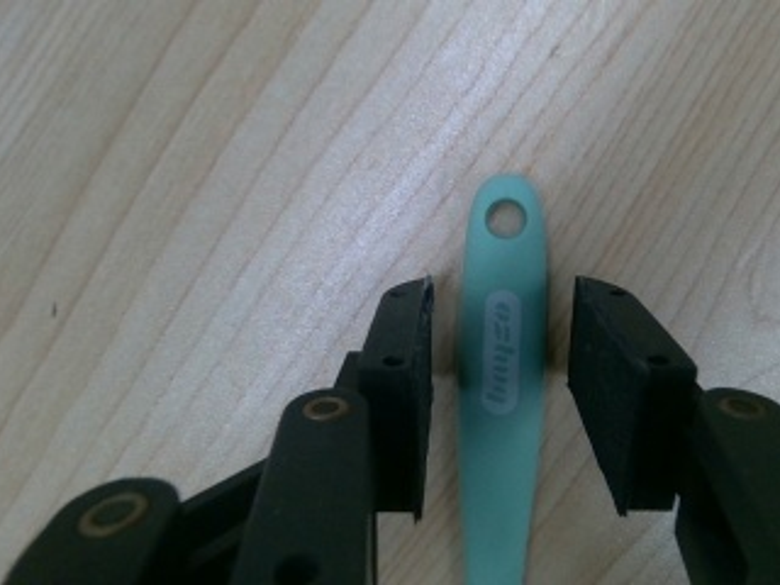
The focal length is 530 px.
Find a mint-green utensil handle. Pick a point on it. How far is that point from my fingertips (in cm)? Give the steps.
Where the fingertips would meet: pixel (493, 327), depth ≈ 11.4 cm
Mint-green utensil handle: pixel (503, 262), depth ≈ 10.4 cm
Ahead = object depth - fingertip depth = 10.4 - 11.4 = -1.0 cm
Right of the fingertips ≈ 0.1 cm
Down from the fingertips ≈ -1.3 cm
Total distance = √(ahead² + right² + down²) = √((-1.0)² + 0.1² + (-1.3)²) = 1.6 cm
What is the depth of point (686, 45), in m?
0.105
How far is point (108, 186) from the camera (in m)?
0.114
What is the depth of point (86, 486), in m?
0.122
